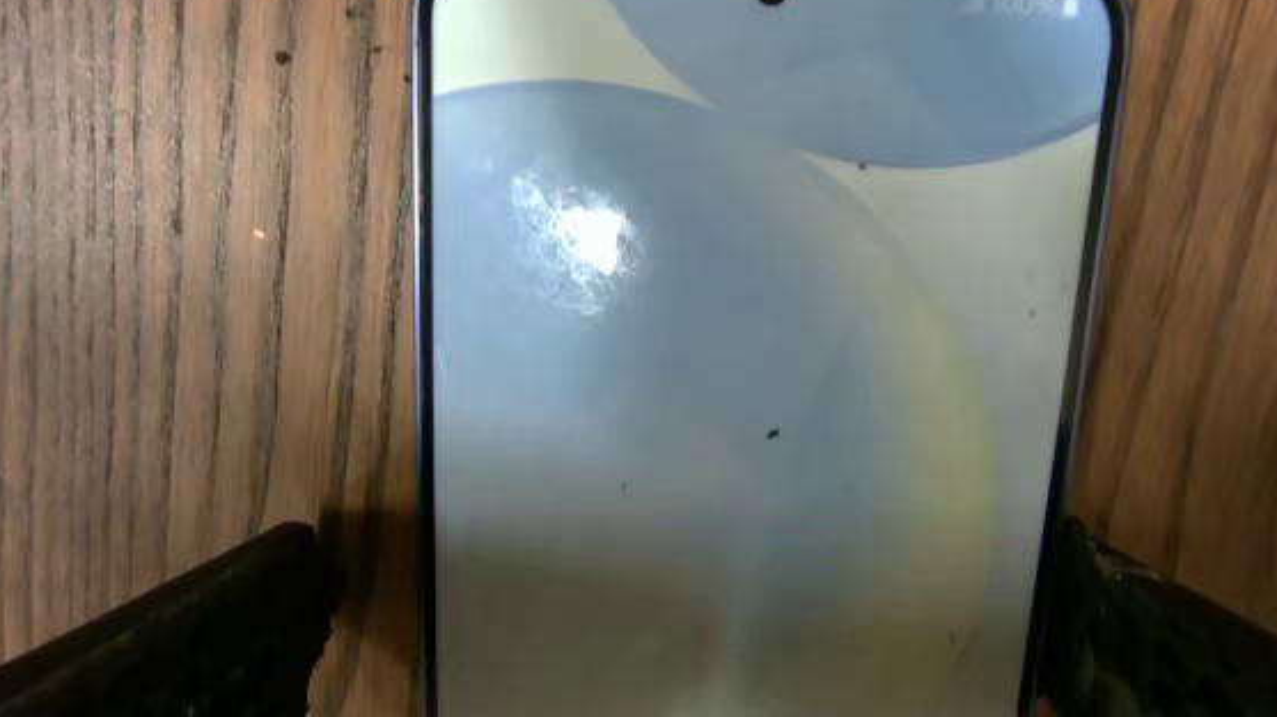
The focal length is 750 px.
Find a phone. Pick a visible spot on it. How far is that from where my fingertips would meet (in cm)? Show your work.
Where the fingertips would meet: at (684, 569), depth ≈ 9.5 cm
Phone: at (764, 136), depth ≈ 8.5 cm
Ahead = object depth - fingertip depth = 8.5 - 9.5 = -1.0 cm
Right of the fingertips ≈ 0.9 cm
Down from the fingertips ≈ -5.3 cm
Total distance = √(ahead² + right² + down²) = √((-1.0)² + 0.9² + (-5.3)²) = 5.5 cm
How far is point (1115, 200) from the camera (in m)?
0.090
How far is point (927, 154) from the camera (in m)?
0.084
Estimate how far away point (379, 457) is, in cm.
9.6
